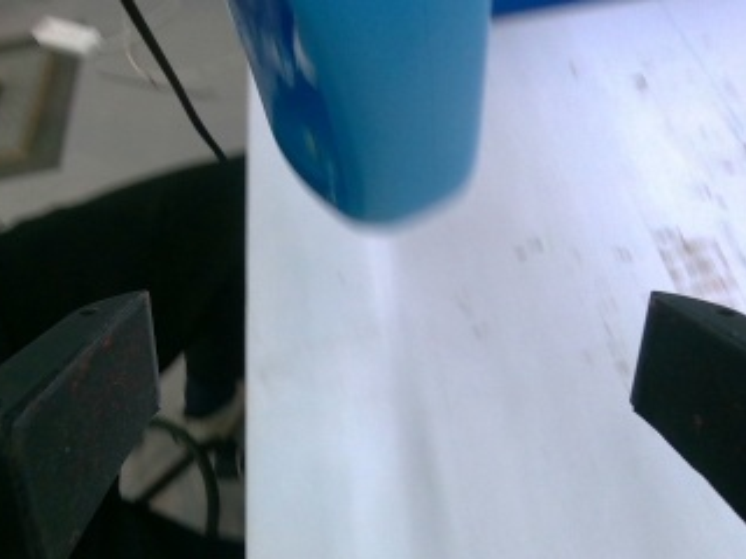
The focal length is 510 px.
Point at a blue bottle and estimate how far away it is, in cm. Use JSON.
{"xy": [367, 64], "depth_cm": 6.6}
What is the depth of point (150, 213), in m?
0.449
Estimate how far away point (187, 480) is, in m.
0.866
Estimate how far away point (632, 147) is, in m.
0.299
